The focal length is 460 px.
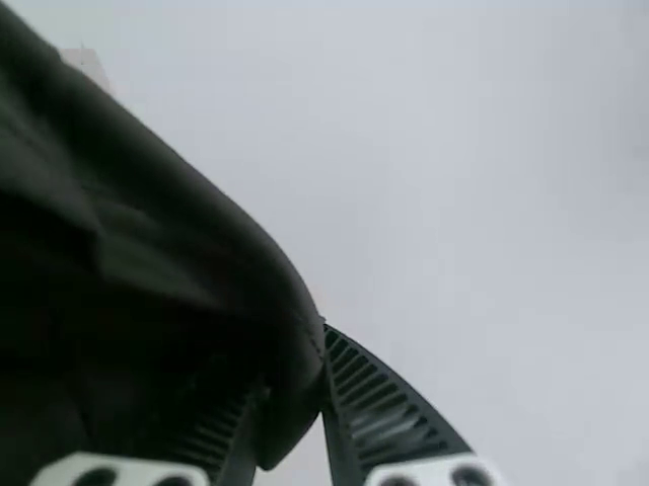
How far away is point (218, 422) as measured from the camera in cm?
8.8

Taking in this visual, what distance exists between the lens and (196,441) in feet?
0.27
